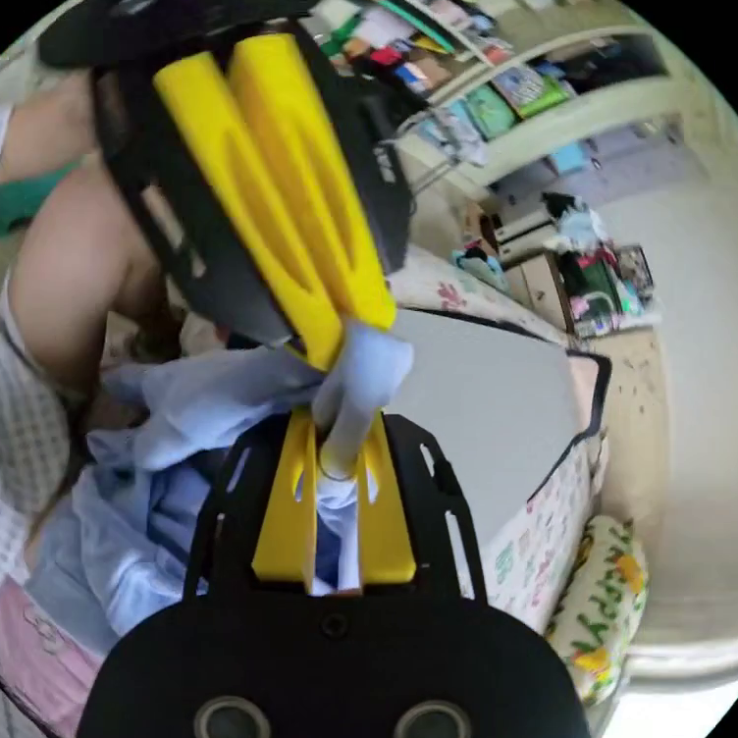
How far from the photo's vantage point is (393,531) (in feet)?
0.206

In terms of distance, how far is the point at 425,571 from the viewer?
53 mm

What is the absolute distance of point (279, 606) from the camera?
0.128ft

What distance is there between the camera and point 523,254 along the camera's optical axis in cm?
182.3

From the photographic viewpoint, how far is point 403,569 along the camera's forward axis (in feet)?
0.175

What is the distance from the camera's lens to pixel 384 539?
0.060 m

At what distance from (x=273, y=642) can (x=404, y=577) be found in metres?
0.033

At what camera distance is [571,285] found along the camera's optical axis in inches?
65.10

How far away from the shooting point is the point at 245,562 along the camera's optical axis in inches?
2.00

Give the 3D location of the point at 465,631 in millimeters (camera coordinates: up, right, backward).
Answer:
(-50, 21, -36)

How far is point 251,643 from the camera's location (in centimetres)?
3.1

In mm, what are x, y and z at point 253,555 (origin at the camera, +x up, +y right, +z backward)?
(-45, -28, -53)

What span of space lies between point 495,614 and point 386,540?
1.26 inches

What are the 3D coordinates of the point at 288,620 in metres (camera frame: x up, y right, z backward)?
(-0.047, -0.014, -0.036)
